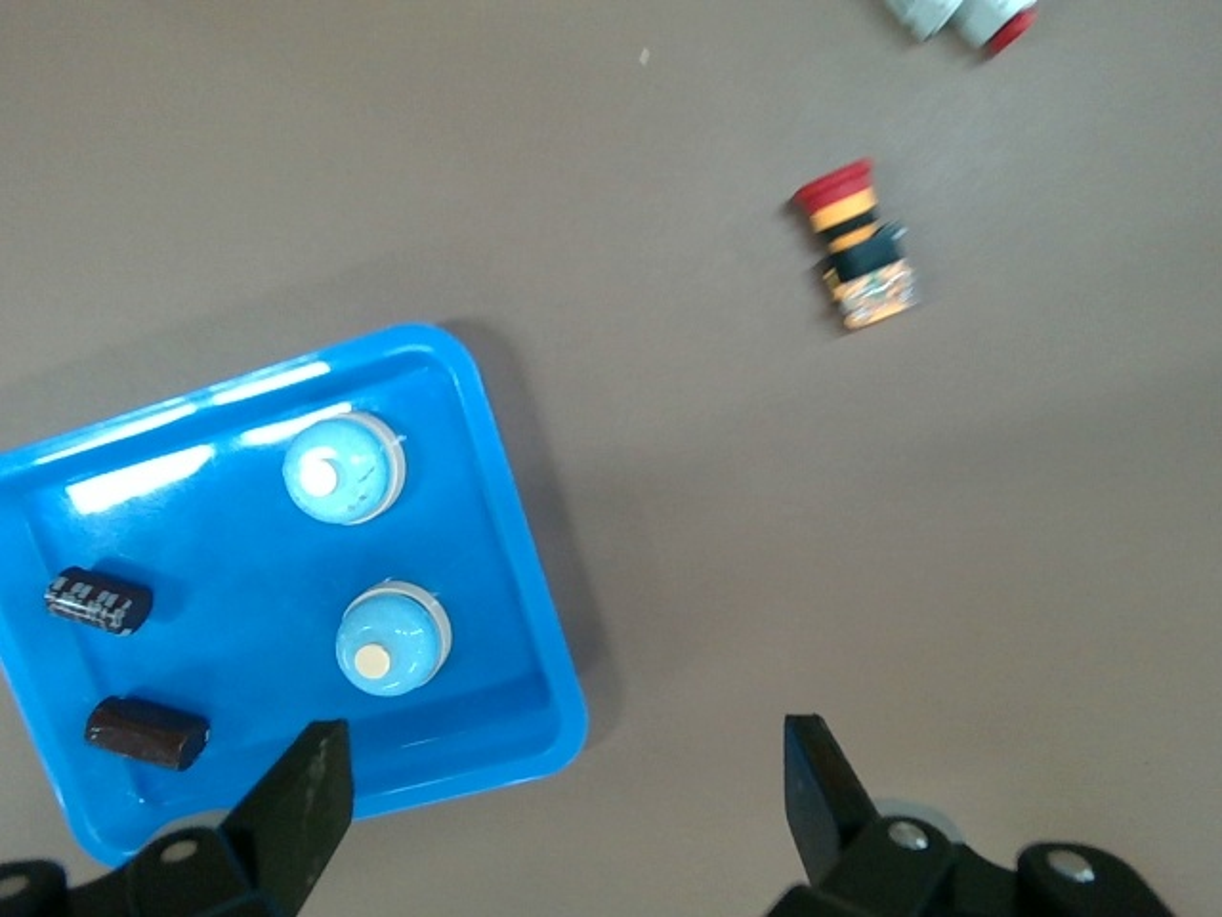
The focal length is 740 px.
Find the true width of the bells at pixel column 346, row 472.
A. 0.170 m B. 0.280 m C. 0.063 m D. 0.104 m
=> C
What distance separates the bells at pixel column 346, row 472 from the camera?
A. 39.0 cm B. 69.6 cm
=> A
